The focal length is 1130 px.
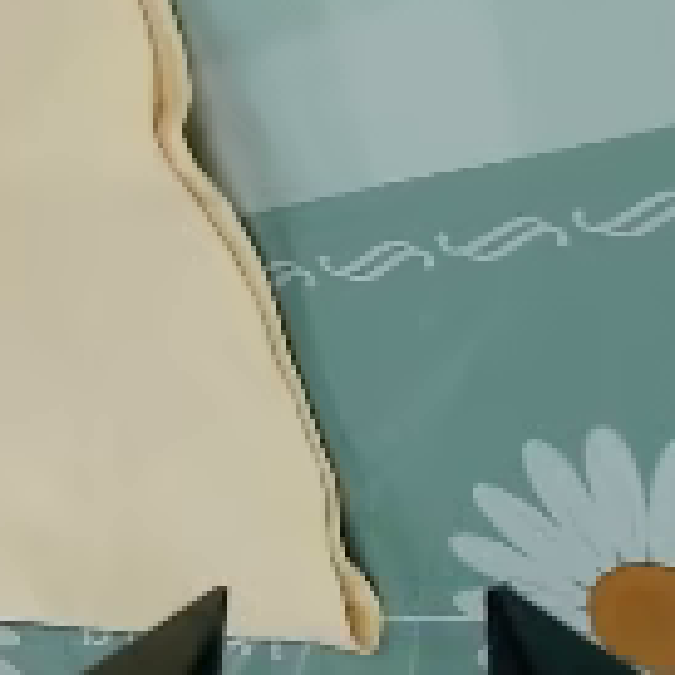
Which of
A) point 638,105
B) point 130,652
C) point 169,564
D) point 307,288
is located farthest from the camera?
point 169,564

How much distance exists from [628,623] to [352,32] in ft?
0.576

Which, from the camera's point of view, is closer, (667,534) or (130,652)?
(130,652)

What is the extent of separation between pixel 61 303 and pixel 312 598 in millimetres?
122

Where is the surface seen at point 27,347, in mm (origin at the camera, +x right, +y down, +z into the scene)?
(-100, 3, 367)

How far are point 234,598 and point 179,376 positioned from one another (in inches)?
3.26

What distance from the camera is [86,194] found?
0.330m

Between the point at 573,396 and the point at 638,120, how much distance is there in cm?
7.3

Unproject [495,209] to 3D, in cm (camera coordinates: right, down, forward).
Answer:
(3.8, -3.1, 27.7)

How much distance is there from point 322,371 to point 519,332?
0.201 feet

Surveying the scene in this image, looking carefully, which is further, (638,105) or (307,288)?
(307,288)

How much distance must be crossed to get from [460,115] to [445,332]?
5.8cm

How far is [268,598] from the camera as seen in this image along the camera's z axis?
36.7cm

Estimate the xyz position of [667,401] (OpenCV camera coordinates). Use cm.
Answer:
(8.2, 1.6, 27.8)

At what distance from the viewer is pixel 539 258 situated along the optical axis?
27.7cm

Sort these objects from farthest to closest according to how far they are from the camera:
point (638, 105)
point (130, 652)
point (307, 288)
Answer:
point (307, 288)
point (638, 105)
point (130, 652)

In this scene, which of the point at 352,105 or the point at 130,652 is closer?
the point at 130,652

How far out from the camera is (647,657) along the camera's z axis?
1.031ft

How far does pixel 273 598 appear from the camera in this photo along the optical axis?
0.366 m

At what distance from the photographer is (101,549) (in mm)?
393

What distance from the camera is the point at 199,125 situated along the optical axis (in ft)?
0.992

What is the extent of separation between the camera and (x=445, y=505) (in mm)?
322

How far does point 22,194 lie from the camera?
0.340 meters
